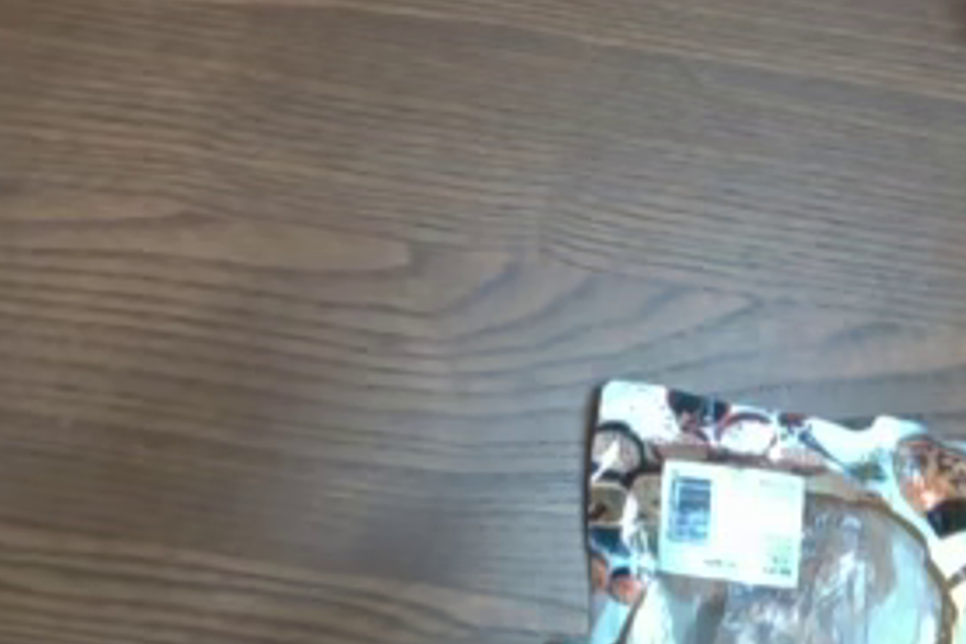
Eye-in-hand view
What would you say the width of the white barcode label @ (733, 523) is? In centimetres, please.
Approximately 4.8 centimetres
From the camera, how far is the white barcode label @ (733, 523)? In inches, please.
Approximately 15.7 inches
